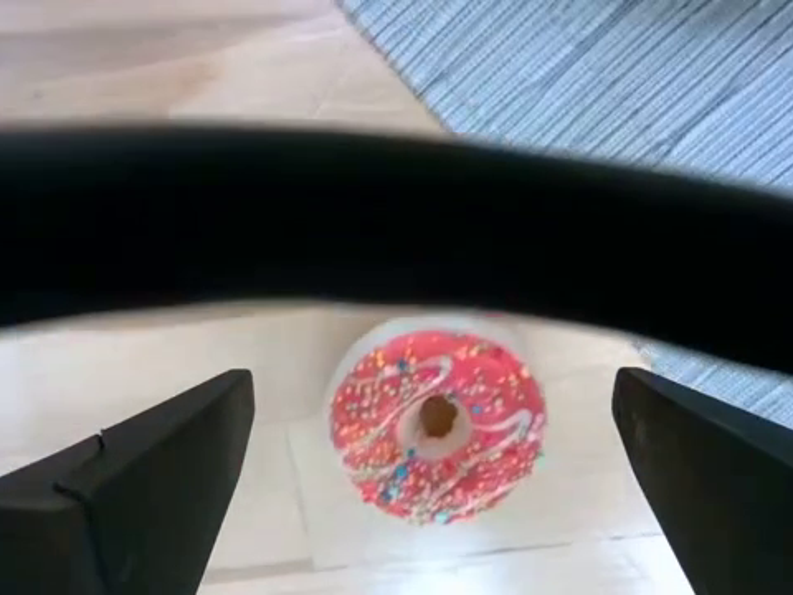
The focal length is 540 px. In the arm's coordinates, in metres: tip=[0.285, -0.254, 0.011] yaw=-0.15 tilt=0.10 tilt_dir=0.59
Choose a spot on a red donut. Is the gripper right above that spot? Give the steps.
Red donut: at (435, 423)
Going straight down, the gripper lands at: (435, 381)
Error right in the picture ≈ 0.001 m
Error up in the picture ≈ -0.013 m
Picture right, in the arm's axes = (cos(yaw), sin(yaw)) = (cos(-0.15), sin(-0.15)) = (0.989, -0.149)
Picture up, in the arm's axes = (-sin(yaw), cos(yaw)) = (0.149, 0.989)
Move = error right × picture right + error up × picture up = 0.001 × (0.989, -0.149) + (-0.013) × (0.149, 0.989) = (-0.001, -0.013) m
Goal = tip + move = (0.285, -0.254) + (-0.001, -0.013) = (0.284, -0.267) m
Length of the move = √((-0.001)² + (-0.013)²) = 0.013 m
Lined up (within 0.02 m)? 0.013 < 0.02, so yes
